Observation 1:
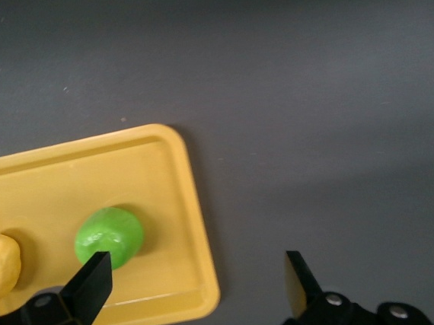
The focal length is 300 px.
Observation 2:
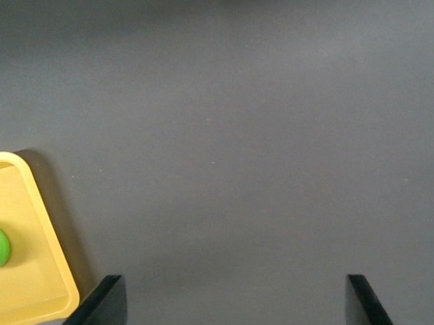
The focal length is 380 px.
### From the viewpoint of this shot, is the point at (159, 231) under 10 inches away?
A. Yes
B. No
B

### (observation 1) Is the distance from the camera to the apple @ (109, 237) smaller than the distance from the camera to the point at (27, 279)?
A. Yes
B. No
A

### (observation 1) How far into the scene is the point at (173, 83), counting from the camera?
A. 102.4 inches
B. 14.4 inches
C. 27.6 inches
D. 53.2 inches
B

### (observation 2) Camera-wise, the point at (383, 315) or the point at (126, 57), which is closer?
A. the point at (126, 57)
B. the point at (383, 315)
B

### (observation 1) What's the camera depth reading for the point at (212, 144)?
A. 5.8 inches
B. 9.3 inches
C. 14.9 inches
C

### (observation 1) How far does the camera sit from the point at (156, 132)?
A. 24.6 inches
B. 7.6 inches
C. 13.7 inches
C

